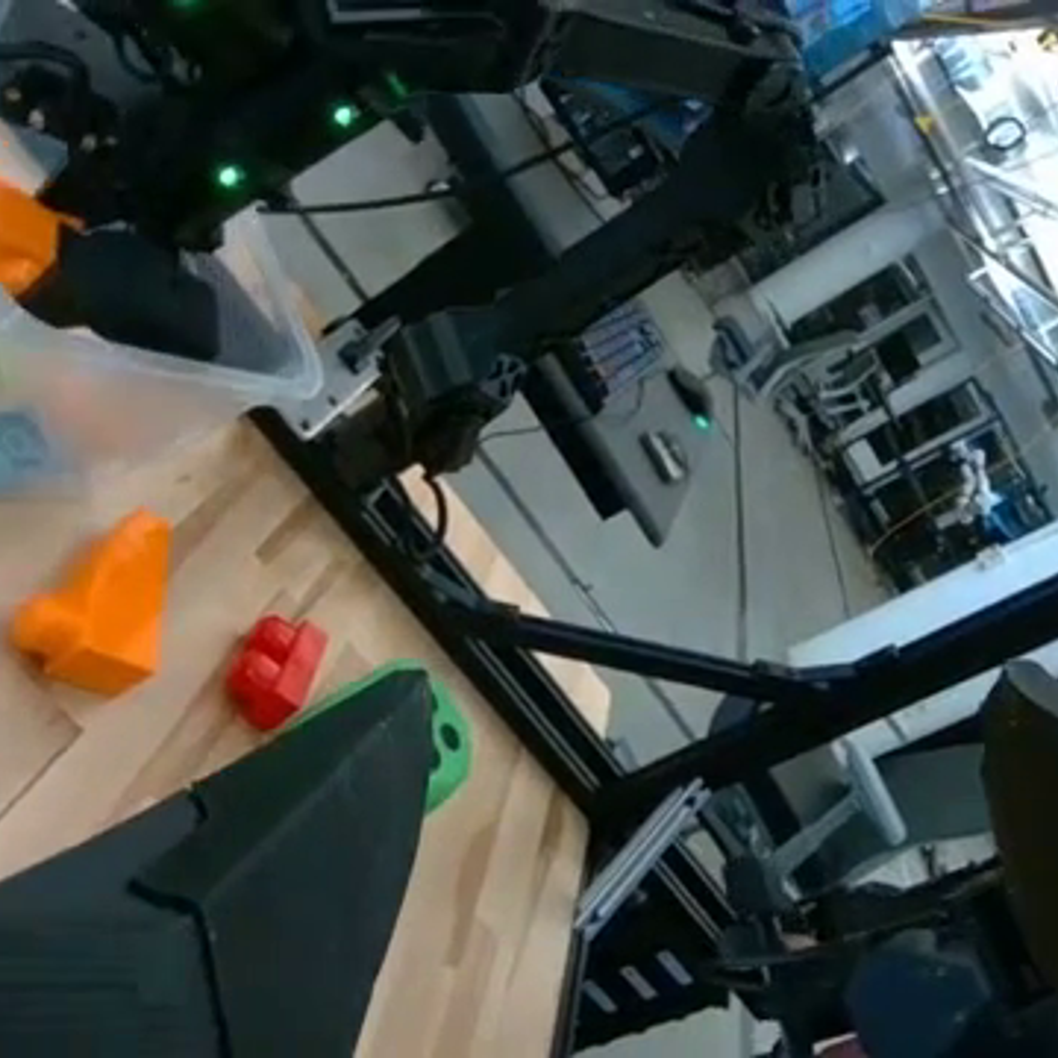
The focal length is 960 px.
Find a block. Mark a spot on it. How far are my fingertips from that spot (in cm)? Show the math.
Where the fingertips would meet: at (704, 704), depth ≈ 11.0 cm
Block: at (89, 627), depth ≈ 43.6 cm
Forward = object depth − fingertip depth = 43.6 − 11.0 = 32.6 cm
Right of the fingertips ≈ -25.3 cm
Down from the fingertips ≈ 2.2 cm
Distance = √(forward² + right² + down²) = √(32.6² + (-25.3)² + 2.2²) = 41.3 cm
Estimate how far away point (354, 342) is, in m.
0.793
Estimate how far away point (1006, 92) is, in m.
4.837
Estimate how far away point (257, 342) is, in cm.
48.1
